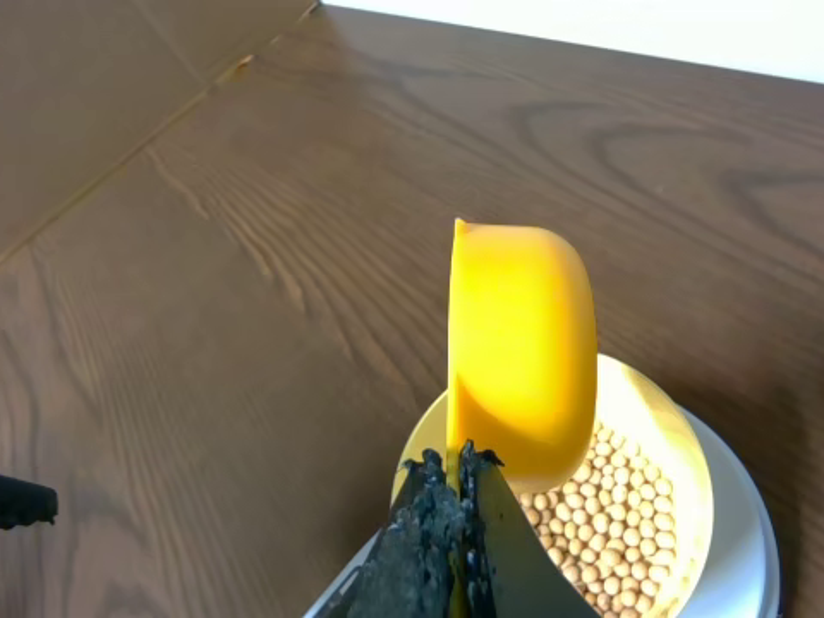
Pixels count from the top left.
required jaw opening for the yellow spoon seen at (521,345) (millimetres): 31
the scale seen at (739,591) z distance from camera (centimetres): 20
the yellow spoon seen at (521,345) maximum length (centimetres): 6
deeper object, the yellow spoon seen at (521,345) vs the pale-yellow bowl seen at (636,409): pale-yellow bowl
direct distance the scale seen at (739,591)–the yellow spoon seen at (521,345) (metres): 0.16
